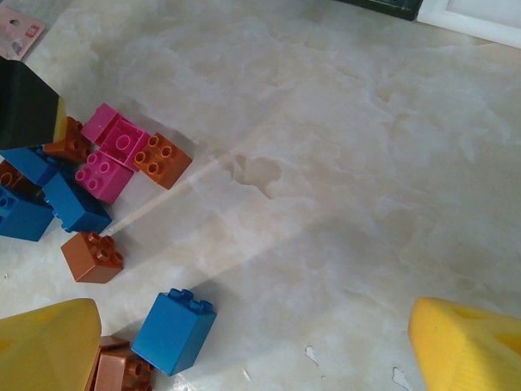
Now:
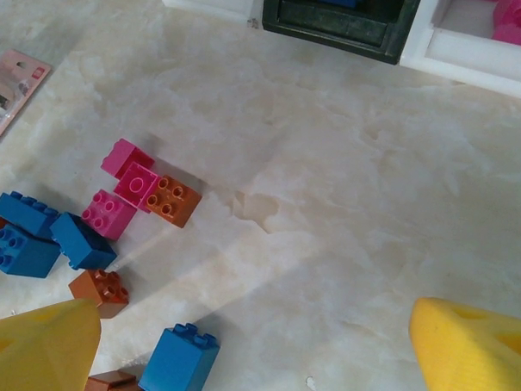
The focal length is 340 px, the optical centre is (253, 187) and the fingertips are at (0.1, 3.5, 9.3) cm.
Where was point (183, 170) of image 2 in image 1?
[182, 133]
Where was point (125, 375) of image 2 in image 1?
[118, 340]
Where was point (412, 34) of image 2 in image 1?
out of view
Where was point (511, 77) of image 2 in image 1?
out of view
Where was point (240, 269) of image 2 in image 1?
[240, 235]
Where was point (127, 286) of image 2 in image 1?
[122, 251]
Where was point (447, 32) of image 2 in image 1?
out of view
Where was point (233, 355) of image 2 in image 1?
[231, 322]
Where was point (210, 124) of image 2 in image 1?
[211, 85]
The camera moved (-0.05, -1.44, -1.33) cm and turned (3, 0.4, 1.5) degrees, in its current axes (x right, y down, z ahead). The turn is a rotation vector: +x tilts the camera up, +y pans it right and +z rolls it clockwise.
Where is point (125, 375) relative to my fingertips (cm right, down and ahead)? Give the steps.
Same point in image 1: (118, 340)
Lens distortion: small
With the camera's turn undone = (118, 340) rotated by (-3, -0.4, -1.5) degrees = (116, 366)
Parallax in x = 116 − 125 = -9 px, too small to triangulate
Estimated depth ≈ 24.5 cm
Right of the camera ≈ -9.4 cm
Down from the camera ≈ 13.7 cm
Offset = (right, down, depth) − fingertips = (-9.4, 13.7, 24.5) − (0.1, 3.5, 9.3) = (-9.5, 10.2, 15.2) cm
Is that point where the fingertips would close? no
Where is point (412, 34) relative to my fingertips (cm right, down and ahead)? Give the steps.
Same point in image 1: out of view, so can't triangulate
Estimated depth ≈ 23.4 cm
Right of the camera ≈ 11.1 cm
Down from the camera ≈ -10.7 cm
Offset = (right, down, depth) − fingertips = (11.1, -10.7, 23.4) − (0.1, 3.5, 9.3) = (11.0, -14.2, 14.1) cm
Is that point where the fingertips would close? no
